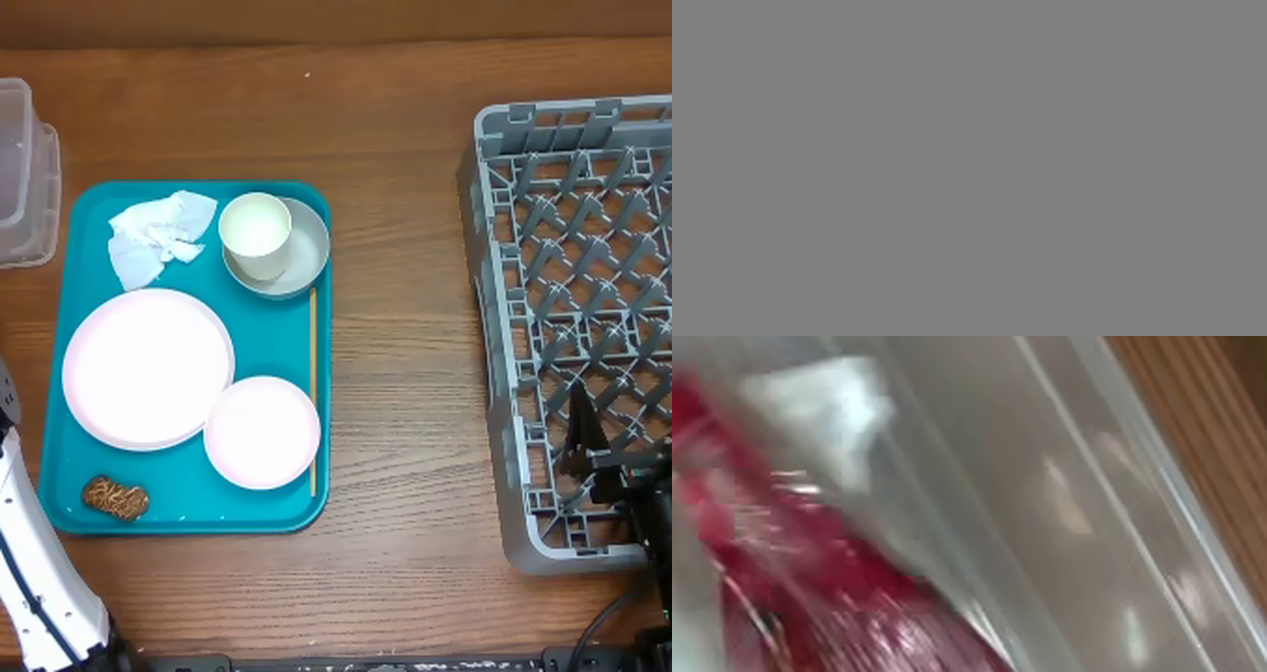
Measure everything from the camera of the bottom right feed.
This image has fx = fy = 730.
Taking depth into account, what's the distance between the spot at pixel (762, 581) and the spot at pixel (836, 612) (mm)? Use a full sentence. The distance separating the spot at pixel (762, 581) and the spot at pixel (836, 612) is roughly 21 millimeters.
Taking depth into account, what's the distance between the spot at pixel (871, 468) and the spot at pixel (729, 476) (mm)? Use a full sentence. The distance separating the spot at pixel (871, 468) and the spot at pixel (729, 476) is roughly 63 millimeters.
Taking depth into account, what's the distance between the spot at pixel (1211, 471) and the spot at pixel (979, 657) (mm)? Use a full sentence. The distance separating the spot at pixel (1211, 471) and the spot at pixel (979, 657) is roughly 151 millimeters.
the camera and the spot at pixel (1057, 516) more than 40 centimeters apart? No.
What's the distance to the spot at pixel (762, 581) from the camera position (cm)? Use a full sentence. Measured from the camera, the spot at pixel (762, 581) is 18 centimeters away.
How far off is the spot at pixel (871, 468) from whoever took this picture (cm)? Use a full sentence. The depth of the spot at pixel (871, 468) is 25 centimeters.
